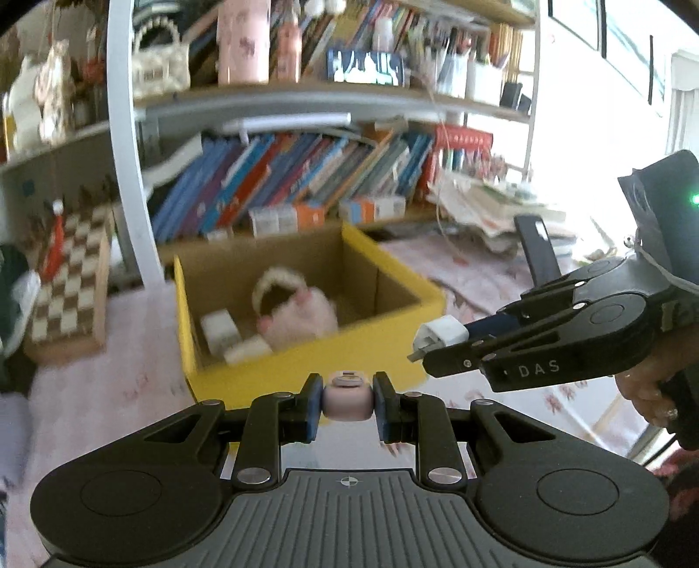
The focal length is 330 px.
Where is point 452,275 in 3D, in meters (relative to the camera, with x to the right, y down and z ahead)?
(0.189, -0.048, 0.584)

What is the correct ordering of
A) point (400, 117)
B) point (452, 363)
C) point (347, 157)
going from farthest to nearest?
point (400, 117), point (347, 157), point (452, 363)

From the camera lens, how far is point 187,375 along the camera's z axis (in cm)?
20.6

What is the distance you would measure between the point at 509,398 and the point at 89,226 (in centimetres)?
69.7

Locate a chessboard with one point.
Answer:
(70, 271)

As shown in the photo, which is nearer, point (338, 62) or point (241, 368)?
point (241, 368)

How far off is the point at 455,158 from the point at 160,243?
2.502 ft

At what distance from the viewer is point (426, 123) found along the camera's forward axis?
75.9cm

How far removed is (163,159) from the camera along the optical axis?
0.48 metres

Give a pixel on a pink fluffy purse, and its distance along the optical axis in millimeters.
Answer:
[296,319], 344 millimeters

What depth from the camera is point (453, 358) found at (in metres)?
0.19

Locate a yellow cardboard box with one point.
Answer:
(306, 367)

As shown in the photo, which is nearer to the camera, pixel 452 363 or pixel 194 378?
pixel 452 363

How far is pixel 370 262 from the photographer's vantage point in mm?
408

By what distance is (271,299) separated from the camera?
42.9 centimetres

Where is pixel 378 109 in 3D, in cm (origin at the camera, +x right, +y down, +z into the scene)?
(7.1, -49.5, 73.7)

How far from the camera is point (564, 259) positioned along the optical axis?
667mm

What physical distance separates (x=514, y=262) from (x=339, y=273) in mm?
405

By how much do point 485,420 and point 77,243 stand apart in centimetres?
61.1

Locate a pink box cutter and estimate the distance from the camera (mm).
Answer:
(347, 399), 126 mm

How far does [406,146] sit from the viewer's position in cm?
69.4
